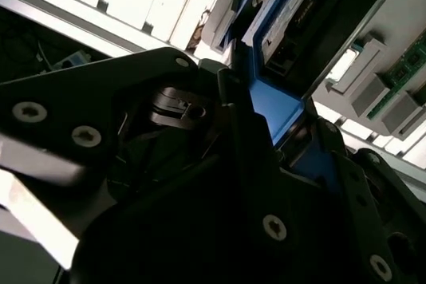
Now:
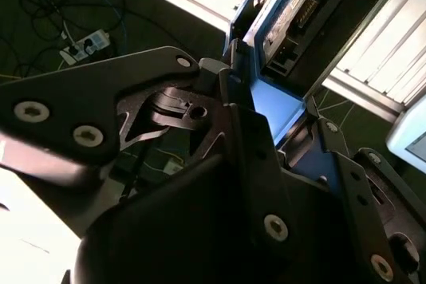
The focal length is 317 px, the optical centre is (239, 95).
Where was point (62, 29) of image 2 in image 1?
[37, 51]
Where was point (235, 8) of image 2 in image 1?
hidden
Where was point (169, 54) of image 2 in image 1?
on the gripper
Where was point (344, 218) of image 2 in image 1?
on the gripper
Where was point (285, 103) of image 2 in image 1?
moved
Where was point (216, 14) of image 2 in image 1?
hidden
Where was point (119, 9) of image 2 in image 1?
hidden
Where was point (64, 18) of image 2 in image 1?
[38, 38]
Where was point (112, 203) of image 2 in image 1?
on the gripper
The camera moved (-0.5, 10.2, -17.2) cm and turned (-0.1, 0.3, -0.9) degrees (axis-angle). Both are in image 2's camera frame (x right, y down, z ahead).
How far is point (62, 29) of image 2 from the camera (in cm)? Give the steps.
In image 1: (37, 51)
Lens distortion: small
With the camera's turn undone = (37, 51) rotated by (0.1, -0.3, 0.9) degrees = (35, 47)
Parallax in x = 35 − 62 = -27 px
Pixels from centre = 35 − 239 = -204 px
Depth = (focal length × move right − pixels from centre × move ahead) ÷ parallax = (317 × (-0.5) − (-204) × (-17.2)) ÷ (-27) = (-158.5 − 3508.8) ÷ (-27) = -3667.3 ÷ (-27) = 135.8 cm
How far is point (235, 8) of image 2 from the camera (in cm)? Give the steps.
In image 1: hidden, so can't triangulate
Estimated depth ≈ 46.0 cm
